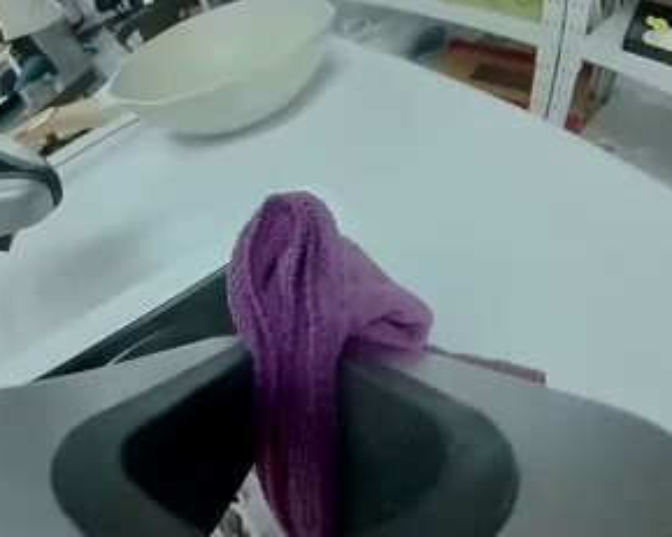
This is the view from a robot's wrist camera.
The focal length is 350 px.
(1) Of point (x=484, y=210) and point (x=422, y=29), which lies nearer to the camera?
Solution: Point (x=484, y=210)
(2) What's the camera depth reading for point (x=310, y=19)?
Solution: About 15.0 in
(3) Depth reading at point (x=294, y=326)?
Solution: About 3.7 in
(4) Camera-to-point (x=36, y=33) range?
Solution: About 42.8 in
(5) Estimate how far from the lens point (x=468, y=38) is.
Solution: About 52.6 in
(6) Let me know the depth of point (x=294, y=66).
Solution: About 12.3 in
